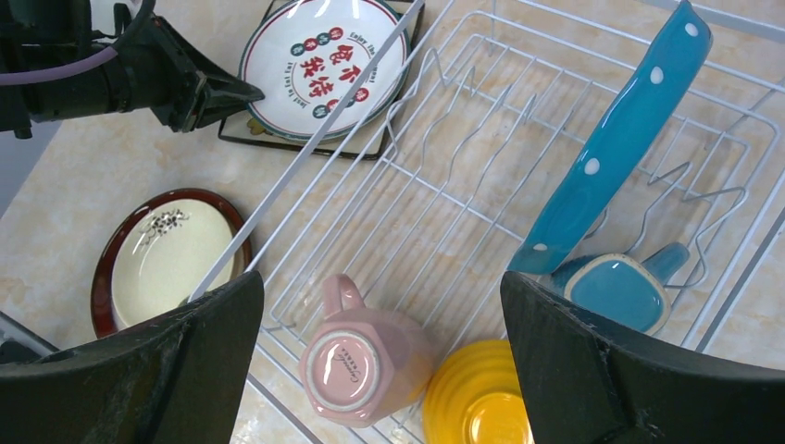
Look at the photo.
Input: Along the camera's axes (x right, y forward, z up), how many inches is the pink cup from the gripper's fingertips in x, in y, and in z? Make each value positive if it lies on that axis's positive side of the fingertips.
Output: (-0.4, 3.6, -2.4)
